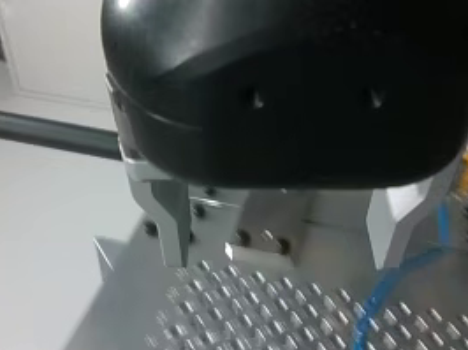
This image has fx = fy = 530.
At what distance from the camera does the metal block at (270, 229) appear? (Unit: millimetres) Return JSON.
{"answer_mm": 408}
